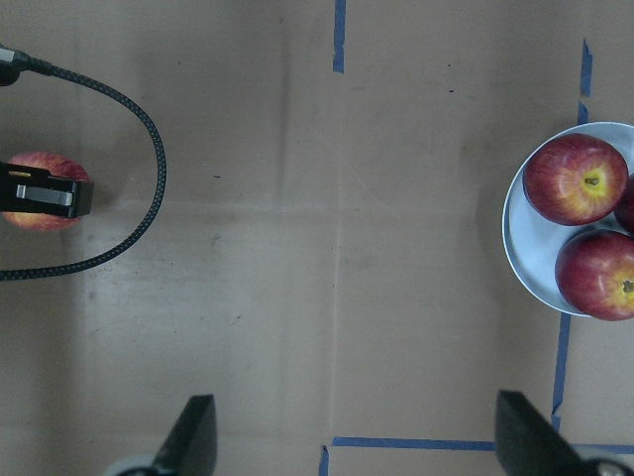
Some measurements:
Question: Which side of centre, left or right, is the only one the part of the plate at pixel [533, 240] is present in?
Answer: Right.

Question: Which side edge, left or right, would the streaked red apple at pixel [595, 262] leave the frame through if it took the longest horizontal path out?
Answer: Left.

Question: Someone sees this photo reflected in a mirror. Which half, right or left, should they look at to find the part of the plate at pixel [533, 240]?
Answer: Left.

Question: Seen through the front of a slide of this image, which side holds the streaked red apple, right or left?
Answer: Right.

